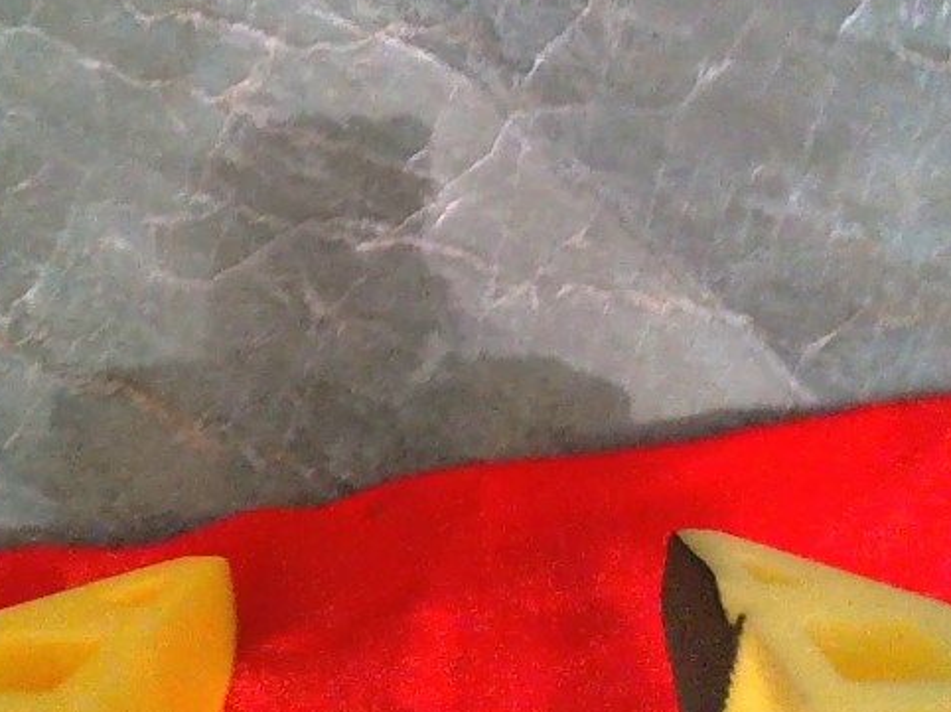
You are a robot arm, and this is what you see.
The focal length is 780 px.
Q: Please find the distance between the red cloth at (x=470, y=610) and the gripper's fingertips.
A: approximately 1.1 cm
